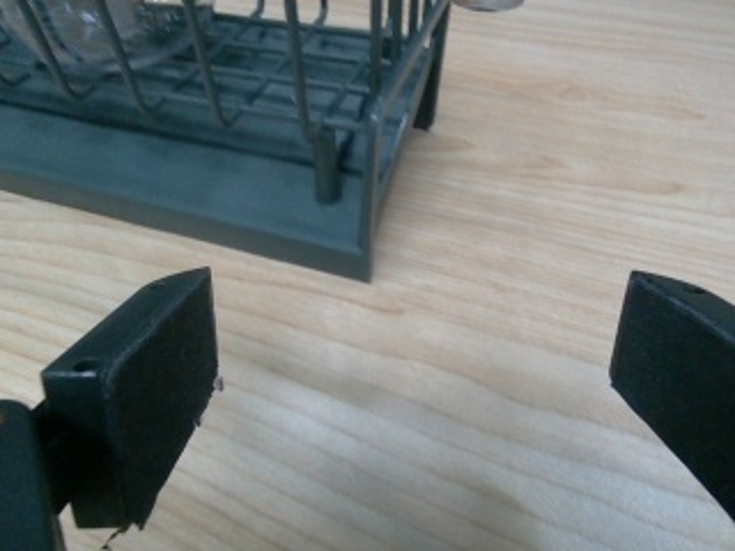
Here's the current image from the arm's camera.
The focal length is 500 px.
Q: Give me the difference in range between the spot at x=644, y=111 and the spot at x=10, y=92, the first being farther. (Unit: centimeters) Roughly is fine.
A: 3 cm
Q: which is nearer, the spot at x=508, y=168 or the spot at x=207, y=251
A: The spot at x=207, y=251
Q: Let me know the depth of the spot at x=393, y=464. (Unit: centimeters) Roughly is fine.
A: 13 cm
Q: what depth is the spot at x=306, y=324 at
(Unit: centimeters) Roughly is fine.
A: 16 cm
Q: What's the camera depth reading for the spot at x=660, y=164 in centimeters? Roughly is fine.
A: 21 cm
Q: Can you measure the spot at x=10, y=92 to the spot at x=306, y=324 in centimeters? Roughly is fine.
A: 16 cm
